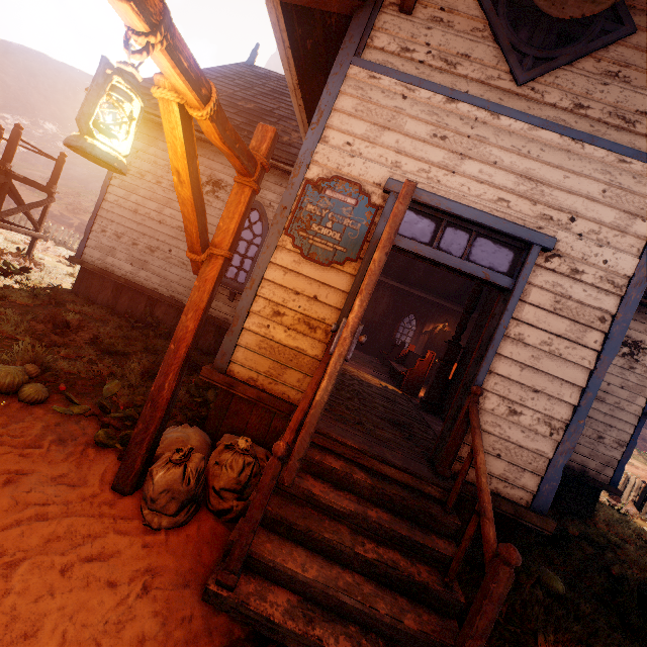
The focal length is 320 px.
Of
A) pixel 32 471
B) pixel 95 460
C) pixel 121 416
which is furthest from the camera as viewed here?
pixel 121 416

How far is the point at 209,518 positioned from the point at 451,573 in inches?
82.5

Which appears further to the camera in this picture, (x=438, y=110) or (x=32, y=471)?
(x=438, y=110)

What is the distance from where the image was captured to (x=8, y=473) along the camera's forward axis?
2564 mm

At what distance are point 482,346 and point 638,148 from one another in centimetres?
273

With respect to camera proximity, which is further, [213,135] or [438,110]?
[438,110]

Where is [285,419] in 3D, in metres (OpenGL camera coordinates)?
(-0.46, -1.17, -3.96)

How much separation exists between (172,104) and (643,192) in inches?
181

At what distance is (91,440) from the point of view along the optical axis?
10.9 ft

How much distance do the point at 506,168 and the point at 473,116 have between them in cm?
70

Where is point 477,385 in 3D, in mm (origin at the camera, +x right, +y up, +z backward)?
(1661, -670, -3486)

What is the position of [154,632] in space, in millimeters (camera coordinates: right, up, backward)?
(-996, -1817, -1903)

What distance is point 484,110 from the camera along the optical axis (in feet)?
12.0

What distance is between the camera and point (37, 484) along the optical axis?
2.55m

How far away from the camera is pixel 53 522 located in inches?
90.3

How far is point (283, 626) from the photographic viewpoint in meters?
2.13

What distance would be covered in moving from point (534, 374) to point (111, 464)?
4452mm

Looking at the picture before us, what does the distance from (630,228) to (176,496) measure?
5.17 m

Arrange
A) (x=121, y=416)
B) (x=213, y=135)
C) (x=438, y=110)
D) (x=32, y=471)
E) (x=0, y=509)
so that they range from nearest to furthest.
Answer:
(x=213, y=135)
(x=0, y=509)
(x=32, y=471)
(x=121, y=416)
(x=438, y=110)

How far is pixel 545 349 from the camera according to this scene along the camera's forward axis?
3.56 metres

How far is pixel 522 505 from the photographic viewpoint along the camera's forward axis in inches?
140

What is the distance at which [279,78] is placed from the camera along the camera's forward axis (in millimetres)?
12531

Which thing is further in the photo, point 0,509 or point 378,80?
point 378,80
